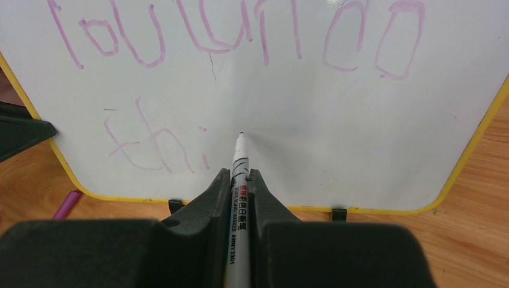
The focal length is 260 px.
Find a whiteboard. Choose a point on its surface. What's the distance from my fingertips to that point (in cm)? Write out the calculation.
Where the fingertips would meet: at (241, 176), depth ≈ 14.9 cm
Whiteboard: at (354, 83), depth ≈ 16.7 cm
Forward = object depth − fingertip depth = 16.7 − 14.9 = 1.8 cm
Right of the fingertips ≈ 7.3 cm
Down from the fingertips ≈ -5.8 cm
Straight-line distance = √(forward² + right² + down²) = √(1.8² + 7.3² + (-5.8)²) = 9.5 cm
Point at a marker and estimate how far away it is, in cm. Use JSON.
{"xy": [237, 275], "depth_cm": 7.7}
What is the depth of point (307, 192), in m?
0.234
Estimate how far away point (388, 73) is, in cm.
16.1
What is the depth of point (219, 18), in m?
0.155
